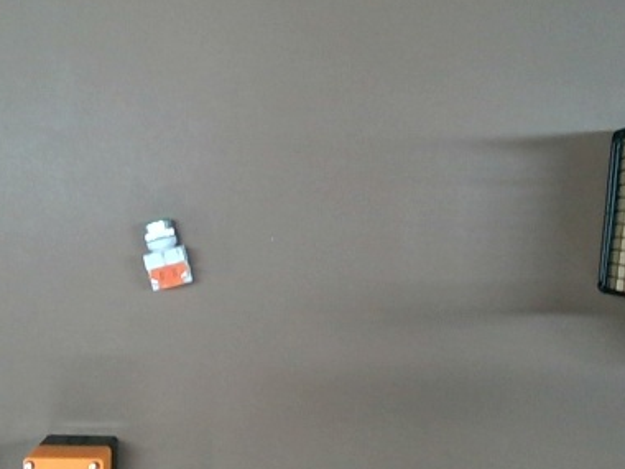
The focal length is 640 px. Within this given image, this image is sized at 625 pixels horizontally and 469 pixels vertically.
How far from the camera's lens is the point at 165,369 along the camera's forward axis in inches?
23.84

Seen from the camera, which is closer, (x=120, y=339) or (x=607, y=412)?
(x=120, y=339)

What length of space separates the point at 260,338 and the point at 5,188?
281 millimetres

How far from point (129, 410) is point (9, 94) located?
321mm

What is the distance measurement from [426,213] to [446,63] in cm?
14.2

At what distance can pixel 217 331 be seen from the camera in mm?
609

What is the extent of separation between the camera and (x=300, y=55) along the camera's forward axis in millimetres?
611

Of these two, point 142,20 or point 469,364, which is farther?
point 469,364

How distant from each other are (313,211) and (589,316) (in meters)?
0.294

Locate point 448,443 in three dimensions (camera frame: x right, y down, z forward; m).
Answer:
(0.135, 0.209, 0.634)

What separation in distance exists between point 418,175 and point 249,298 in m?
0.201

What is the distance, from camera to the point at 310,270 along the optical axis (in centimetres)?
61.7

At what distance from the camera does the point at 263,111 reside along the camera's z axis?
1.997 ft

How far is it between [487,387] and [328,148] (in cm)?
28.3

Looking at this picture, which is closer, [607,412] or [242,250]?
[242,250]

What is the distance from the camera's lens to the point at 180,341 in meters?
0.606

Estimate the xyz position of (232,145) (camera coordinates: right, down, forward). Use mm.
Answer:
(-76, -83, 607)

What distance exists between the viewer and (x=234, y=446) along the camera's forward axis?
61.4 cm

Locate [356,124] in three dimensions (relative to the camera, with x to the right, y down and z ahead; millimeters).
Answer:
(40, -104, 618)

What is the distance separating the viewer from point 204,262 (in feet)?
1.990

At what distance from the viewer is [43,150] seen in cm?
58.9
